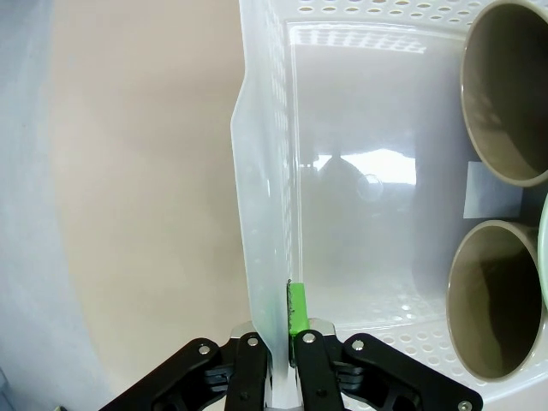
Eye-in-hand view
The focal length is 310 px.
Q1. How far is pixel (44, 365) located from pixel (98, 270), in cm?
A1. 27.1 cm.

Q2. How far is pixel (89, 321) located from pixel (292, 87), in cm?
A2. 28.8 cm.

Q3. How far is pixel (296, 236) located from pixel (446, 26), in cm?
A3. 16.3 cm.

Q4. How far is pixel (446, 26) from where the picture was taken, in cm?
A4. 14.3 cm.

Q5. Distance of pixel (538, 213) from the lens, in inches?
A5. 6.5 in.

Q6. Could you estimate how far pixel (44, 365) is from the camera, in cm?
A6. 32.7 cm.

